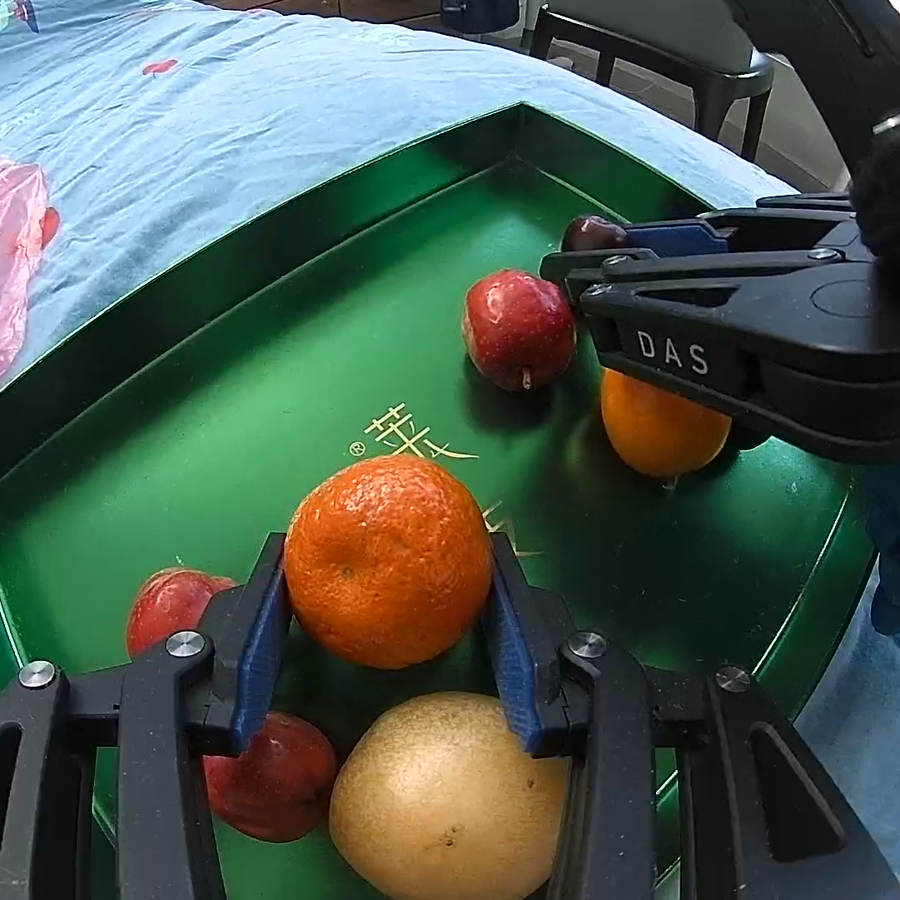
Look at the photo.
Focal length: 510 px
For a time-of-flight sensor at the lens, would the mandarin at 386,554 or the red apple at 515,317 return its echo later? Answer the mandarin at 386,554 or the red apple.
the red apple
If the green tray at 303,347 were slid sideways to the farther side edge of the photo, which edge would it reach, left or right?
right
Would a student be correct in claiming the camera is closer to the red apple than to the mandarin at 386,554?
no
